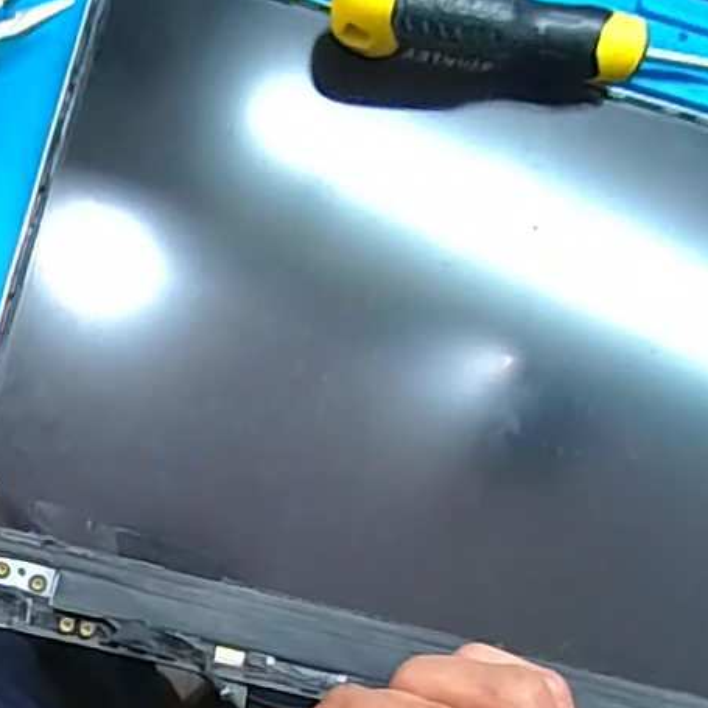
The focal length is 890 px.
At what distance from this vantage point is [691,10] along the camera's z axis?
0.366m

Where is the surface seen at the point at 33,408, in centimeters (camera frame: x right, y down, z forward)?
(-9.9, 1.7, 26.6)

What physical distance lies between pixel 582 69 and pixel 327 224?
45.9 centimetres

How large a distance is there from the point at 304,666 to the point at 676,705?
0.398 ft

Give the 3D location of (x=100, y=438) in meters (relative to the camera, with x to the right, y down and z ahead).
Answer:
(-0.079, 0.026, 0.269)

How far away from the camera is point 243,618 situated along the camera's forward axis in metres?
0.267

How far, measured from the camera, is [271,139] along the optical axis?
749 millimetres

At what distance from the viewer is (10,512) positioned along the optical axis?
0.839ft

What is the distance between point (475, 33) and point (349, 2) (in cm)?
4.2

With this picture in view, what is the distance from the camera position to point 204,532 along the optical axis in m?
0.270

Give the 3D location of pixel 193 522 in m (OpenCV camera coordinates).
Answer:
(-0.050, 0.052, 0.270)

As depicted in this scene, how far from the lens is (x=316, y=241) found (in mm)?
791

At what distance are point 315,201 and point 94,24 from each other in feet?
1.539

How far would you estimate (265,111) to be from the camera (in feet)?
2.420

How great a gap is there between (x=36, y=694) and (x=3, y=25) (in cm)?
31.8

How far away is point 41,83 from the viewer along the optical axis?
300 millimetres

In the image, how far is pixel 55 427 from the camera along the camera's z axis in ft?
0.873
